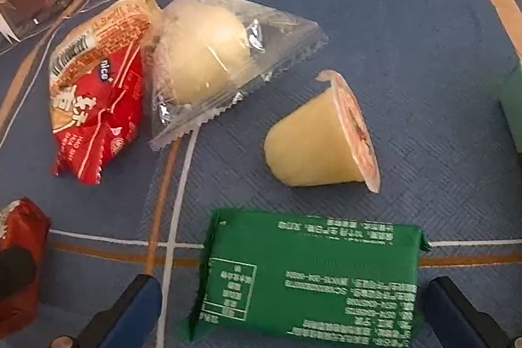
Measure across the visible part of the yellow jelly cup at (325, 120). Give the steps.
Physical span ≈ 4.2 cm
Edge pixels: (320, 185), (329, 69)
Span in the image = √((329 - 320)² + (185 - 69)²) = 116 px
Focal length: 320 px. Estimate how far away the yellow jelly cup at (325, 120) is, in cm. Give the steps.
Distance = focal length × physical span / span in the image = 320 × 4.2 / 116 = 11.6 cm
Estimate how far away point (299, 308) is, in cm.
9.0
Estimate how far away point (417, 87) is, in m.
0.15
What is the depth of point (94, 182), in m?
0.12
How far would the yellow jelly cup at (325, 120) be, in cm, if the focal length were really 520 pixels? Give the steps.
Distance = focal length × physical span / span in the image = 520 × 4.2 / 116 = 18.8 cm
